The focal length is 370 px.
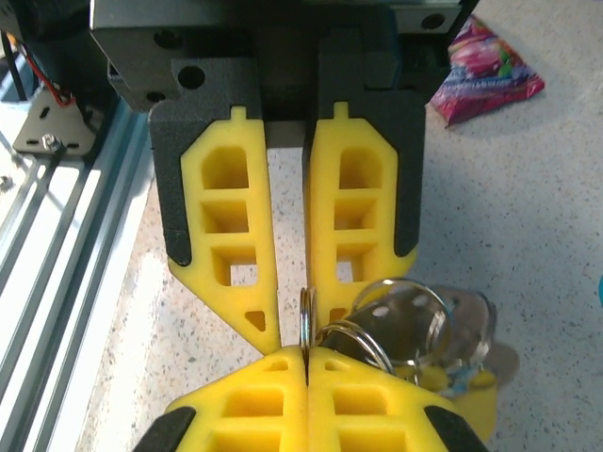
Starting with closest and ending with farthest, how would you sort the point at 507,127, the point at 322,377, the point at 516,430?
the point at 322,377 < the point at 516,430 < the point at 507,127

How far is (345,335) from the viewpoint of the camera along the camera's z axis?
0.094 m

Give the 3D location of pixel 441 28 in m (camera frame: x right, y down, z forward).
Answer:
(0.038, -0.056, 0.102)

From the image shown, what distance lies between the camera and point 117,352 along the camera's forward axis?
10.10 inches

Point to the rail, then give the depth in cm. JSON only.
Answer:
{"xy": [57, 283], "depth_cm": 27.7}

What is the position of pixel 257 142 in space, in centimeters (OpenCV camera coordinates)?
(-1.1, -2.1, 8.7)

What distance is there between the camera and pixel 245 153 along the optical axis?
87 mm

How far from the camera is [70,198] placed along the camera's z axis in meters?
0.310

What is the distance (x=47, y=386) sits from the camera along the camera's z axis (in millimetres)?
245

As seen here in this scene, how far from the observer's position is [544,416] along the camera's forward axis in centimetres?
25.6

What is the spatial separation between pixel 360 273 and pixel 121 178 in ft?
0.979

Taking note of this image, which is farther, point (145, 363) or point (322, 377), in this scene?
point (145, 363)

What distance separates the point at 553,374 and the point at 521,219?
0.131 metres

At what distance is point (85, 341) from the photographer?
260mm

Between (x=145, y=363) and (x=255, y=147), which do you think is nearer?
(x=255, y=147)

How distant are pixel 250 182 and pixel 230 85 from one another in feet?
0.077

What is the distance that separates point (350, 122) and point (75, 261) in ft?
0.917

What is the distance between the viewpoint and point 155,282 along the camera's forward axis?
0.281 metres
